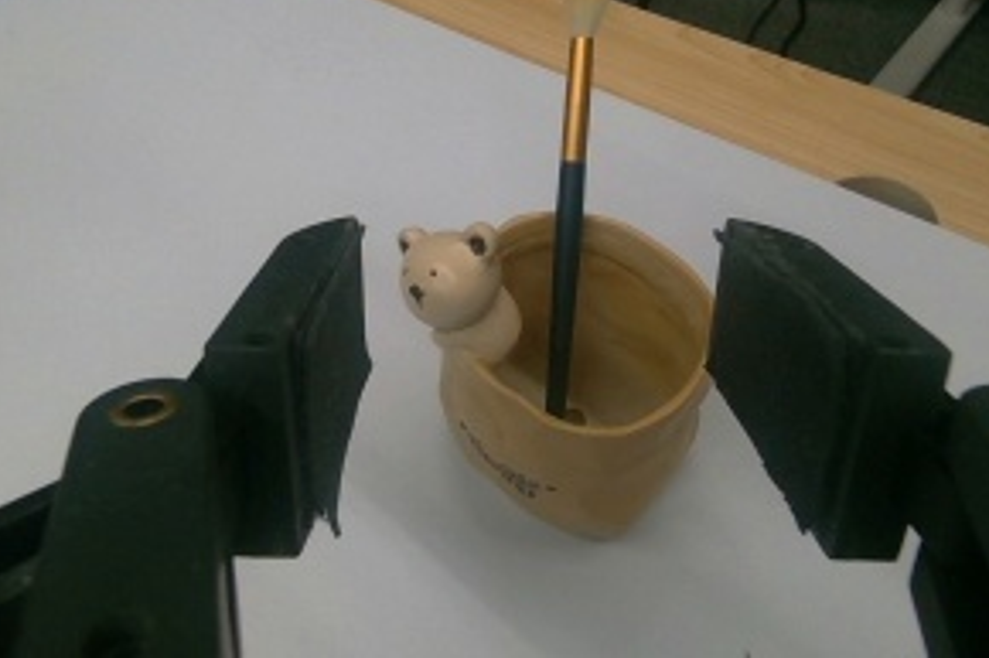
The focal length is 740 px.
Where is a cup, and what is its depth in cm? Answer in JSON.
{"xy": [584, 465], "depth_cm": 19.2}
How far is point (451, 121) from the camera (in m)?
0.377
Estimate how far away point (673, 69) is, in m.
0.415
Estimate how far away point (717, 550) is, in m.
0.232
